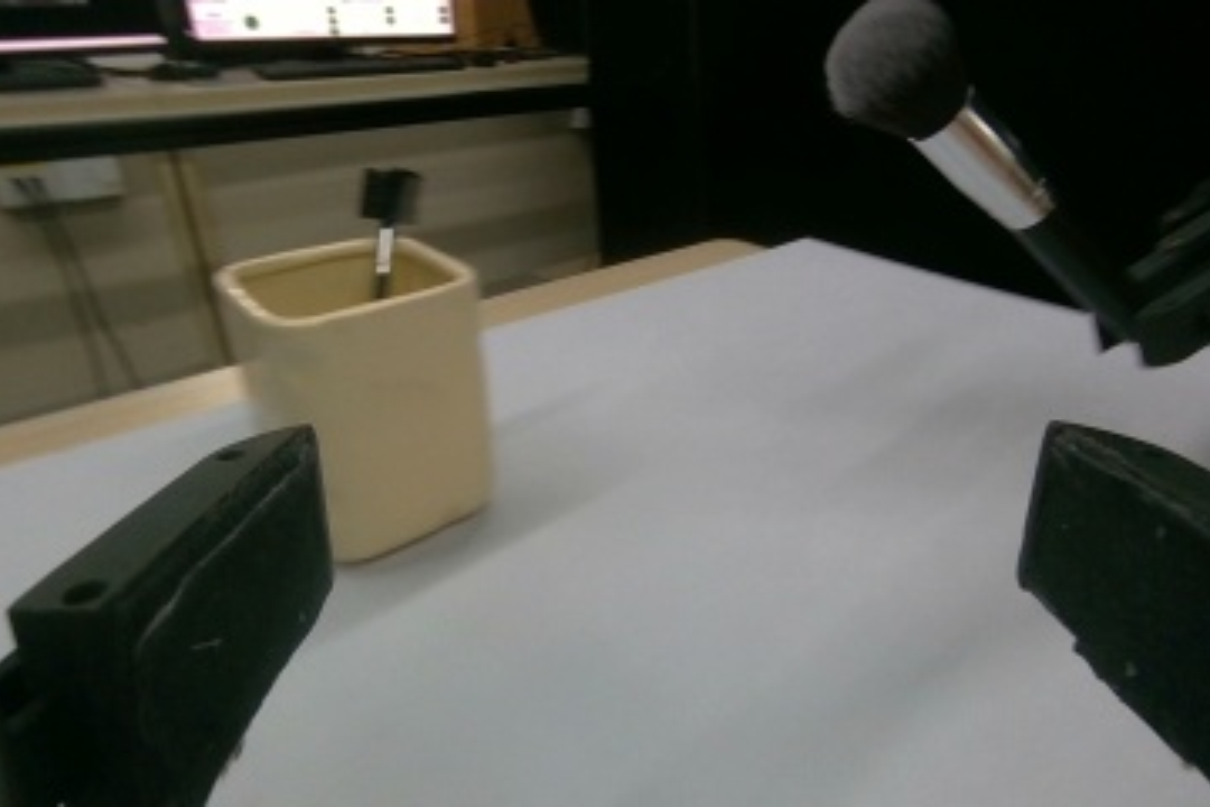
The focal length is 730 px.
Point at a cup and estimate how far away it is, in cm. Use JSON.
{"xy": [364, 364], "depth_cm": 25.4}
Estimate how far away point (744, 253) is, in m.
0.715
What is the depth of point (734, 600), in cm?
28.0
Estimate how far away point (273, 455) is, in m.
0.082
